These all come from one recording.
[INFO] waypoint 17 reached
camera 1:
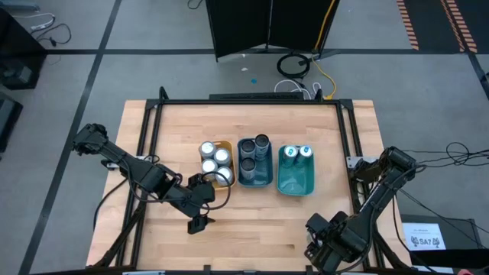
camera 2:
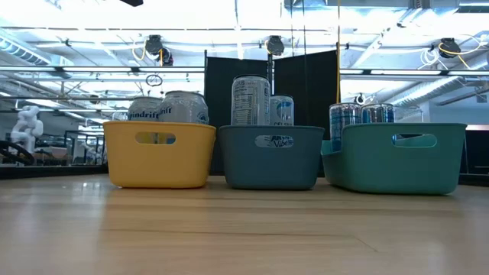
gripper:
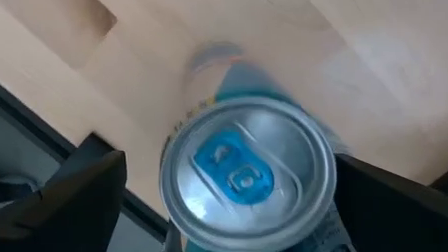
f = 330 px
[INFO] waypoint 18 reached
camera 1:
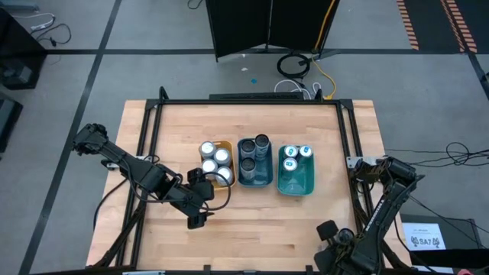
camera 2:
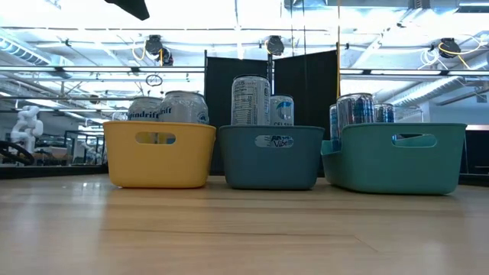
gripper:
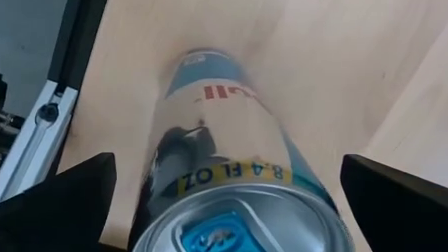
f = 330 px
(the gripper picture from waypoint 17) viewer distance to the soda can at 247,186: 9.4cm
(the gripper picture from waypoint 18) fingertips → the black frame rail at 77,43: 11.9cm
